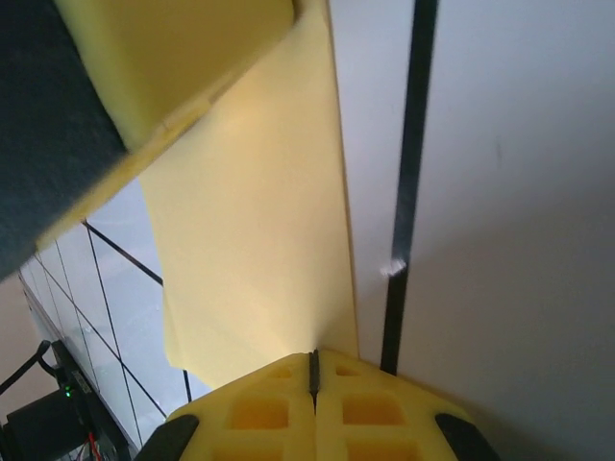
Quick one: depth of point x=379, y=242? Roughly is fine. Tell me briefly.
0.07m from the camera.

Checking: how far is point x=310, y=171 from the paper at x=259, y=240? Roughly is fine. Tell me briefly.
The distance is about 0.03m.

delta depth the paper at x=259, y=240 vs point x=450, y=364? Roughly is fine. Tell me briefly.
It's 0.03m farther away.

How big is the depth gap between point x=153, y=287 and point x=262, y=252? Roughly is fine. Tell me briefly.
Point x=153, y=287 is 0.07m farther back.

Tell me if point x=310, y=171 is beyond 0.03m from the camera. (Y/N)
Y

